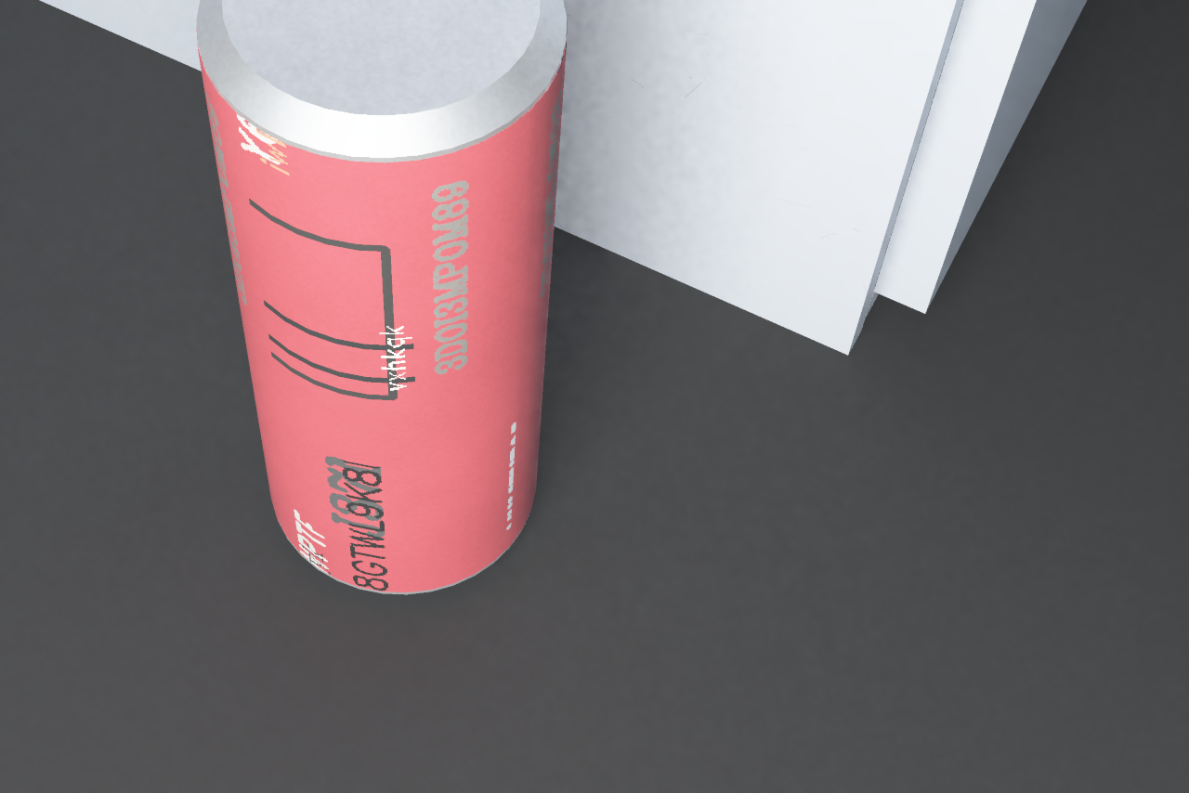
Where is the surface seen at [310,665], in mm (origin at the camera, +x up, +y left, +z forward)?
(-51, 54, 347)

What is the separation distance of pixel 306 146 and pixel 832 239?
0.492ft

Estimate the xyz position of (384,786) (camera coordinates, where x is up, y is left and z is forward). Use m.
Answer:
(-0.071, 0.039, 0.335)

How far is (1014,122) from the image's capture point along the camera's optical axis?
0.40 m

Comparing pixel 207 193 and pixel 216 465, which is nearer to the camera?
pixel 216 465

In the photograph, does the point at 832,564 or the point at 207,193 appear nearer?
the point at 832,564

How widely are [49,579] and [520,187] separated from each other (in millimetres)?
144

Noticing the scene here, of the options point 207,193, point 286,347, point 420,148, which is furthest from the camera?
point 207,193

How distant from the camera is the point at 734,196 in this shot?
37.5cm

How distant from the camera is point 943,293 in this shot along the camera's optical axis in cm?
40.7

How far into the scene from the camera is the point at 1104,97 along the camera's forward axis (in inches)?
17.50

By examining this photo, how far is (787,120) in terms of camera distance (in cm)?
35.1

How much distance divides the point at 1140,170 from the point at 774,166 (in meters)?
0.12

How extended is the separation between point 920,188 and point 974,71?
0.114 feet

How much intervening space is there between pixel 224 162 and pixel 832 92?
123mm

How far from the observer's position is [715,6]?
0.34 metres

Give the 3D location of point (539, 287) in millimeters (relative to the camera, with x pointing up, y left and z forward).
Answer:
(18, 9, 298)

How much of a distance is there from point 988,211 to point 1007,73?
9.3 centimetres

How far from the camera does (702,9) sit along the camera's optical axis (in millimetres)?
340

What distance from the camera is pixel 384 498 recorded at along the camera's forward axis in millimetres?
322

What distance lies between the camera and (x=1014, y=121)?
0.40 meters

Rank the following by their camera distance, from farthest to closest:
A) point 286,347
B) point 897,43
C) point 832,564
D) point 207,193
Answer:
1. point 207,193
2. point 832,564
3. point 897,43
4. point 286,347
